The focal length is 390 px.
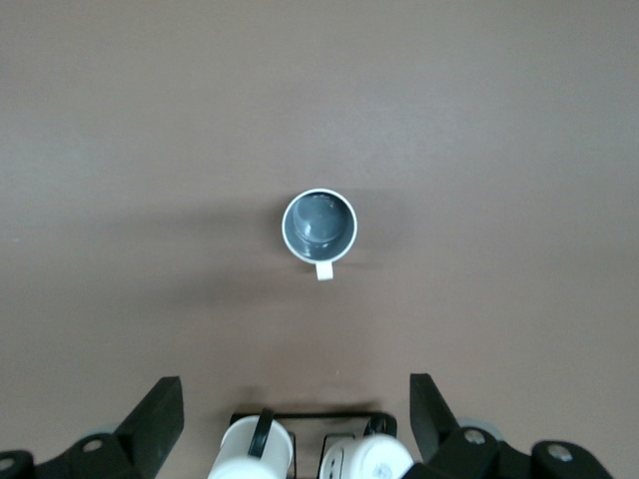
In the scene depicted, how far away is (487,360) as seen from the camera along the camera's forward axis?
0.556 metres

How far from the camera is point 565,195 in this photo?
511mm

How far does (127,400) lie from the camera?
574 millimetres

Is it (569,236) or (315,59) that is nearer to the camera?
(315,59)

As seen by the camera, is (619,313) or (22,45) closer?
(22,45)

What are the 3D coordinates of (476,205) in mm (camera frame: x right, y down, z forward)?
(207, -48, 515)

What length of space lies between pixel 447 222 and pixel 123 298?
465 millimetres

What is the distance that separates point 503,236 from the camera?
0.523 meters

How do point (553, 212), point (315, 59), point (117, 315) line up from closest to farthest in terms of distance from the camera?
point (315, 59), point (553, 212), point (117, 315)

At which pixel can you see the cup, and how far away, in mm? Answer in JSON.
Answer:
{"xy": [319, 223], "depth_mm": 518}

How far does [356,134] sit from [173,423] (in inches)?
16.79

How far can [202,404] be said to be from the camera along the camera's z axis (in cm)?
57.4

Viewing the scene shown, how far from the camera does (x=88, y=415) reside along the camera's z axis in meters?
0.579

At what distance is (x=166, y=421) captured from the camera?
134mm

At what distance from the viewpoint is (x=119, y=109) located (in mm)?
498

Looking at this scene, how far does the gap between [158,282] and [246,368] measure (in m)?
0.176

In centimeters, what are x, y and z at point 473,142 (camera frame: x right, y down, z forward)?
(19.7, -12.9, 50.0)

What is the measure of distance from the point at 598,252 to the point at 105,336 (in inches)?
27.77
